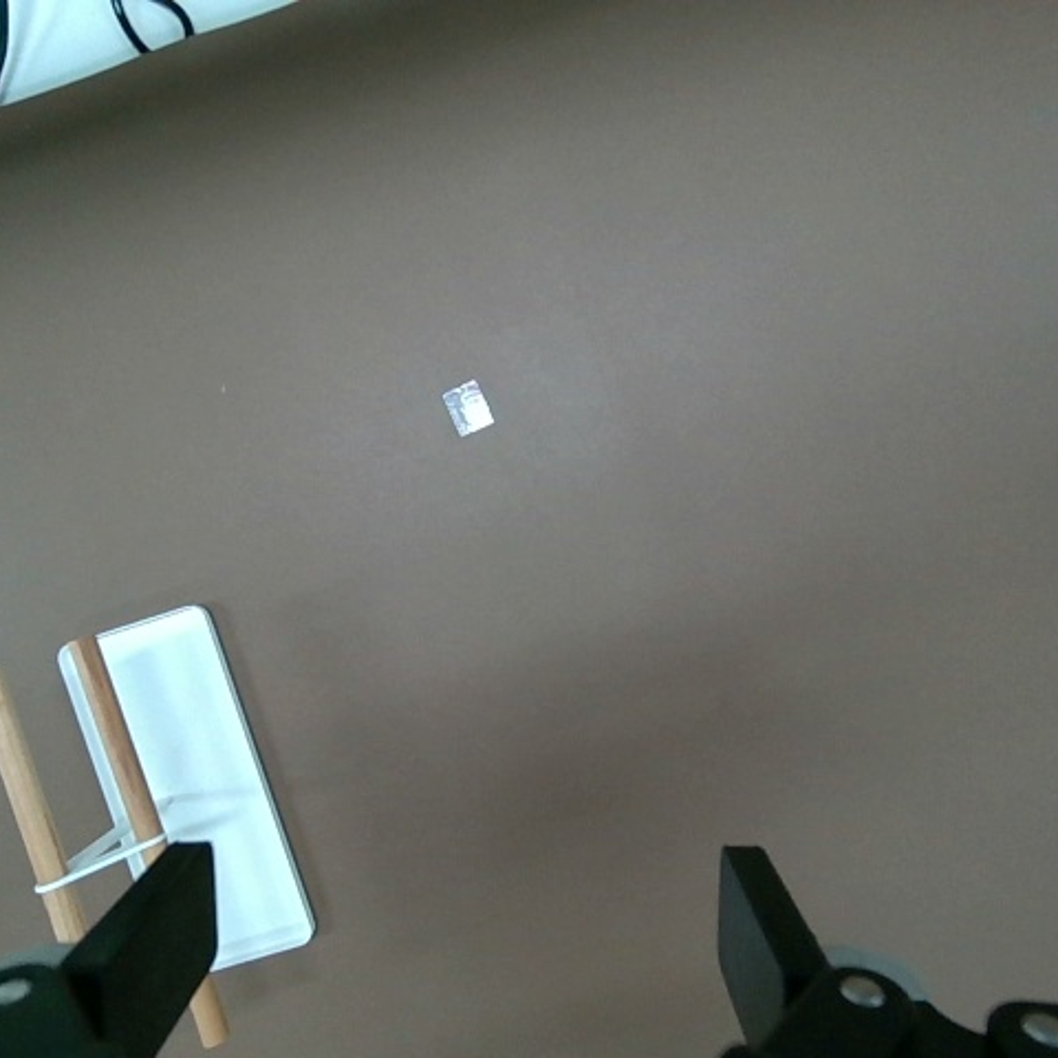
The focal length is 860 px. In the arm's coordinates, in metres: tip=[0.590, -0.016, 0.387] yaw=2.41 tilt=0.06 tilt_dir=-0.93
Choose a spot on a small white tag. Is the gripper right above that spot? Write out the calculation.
Small white tag: at (466, 406)
Where the gripper would land: (546, 586)
Offset right in the picture ≈ -0.050 m
Offset up in the picture ≈ 0.119 m
Picture right, in the arm's axes = (cos(yaw), sin(yaw)) = (cos(2.41), sin(2.41)) = (-0.744, 0.668)
Picture up, in the arm's axes = (-sin(yaw), cos(yaw)) = (-0.668, -0.744)
Move = offset right · picture right + offset up · picture up = -0.050 · (-0.744, 0.668) + 0.119 · (-0.668, -0.744) = (-0.042, -0.122) m
New position = tip + move = (0.590, -0.016) + (-0.042, -0.122) = (0.548, -0.138) m
Distance to move = √((-0.042)² + (-0.122)²) = 0.129 m
Lined up (within 0.02 m)? 0.129 ≥ 0.02, so no
